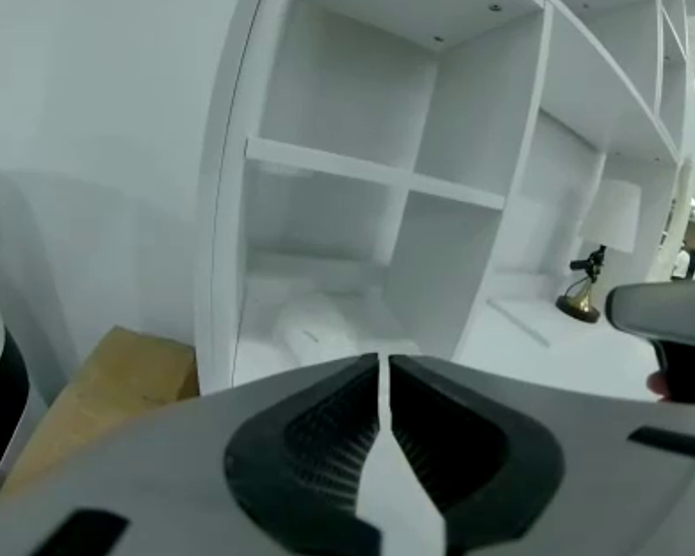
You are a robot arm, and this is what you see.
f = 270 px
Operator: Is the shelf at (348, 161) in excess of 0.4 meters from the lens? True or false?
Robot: false
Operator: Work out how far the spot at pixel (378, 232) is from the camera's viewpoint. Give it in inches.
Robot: about 20.4 inches
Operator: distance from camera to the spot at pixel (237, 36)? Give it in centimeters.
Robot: about 13.3 centimeters
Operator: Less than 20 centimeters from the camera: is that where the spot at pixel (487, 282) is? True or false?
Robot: false
